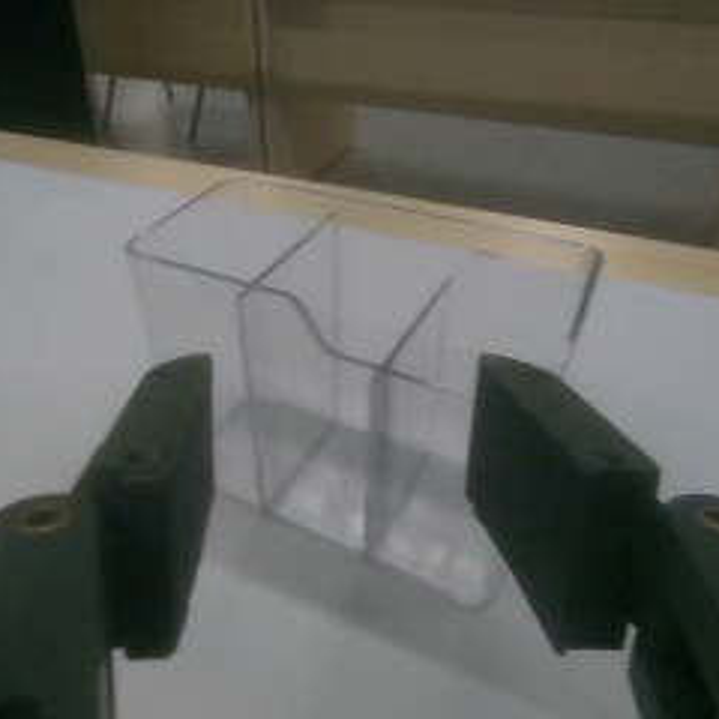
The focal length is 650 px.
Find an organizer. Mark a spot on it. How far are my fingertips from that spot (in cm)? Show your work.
Where the fingertips would meet: pixel (335, 397), depth ≈ 11.2 cm
Organizer: pixel (349, 456), depth ≈ 19.9 cm
Forward = object depth − fingertip depth = 19.9 − 11.2 = 8.7 cm
Right of the fingertips ≈ 1.1 cm
Down from the fingertips ≈ 2.3 cm
Straight-line distance = √(forward² + right² + down²) = √(8.7² + 1.1² + 2.3²) = 9.1 cm
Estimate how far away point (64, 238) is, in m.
0.43
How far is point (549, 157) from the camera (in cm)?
217.9
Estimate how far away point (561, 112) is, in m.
1.47
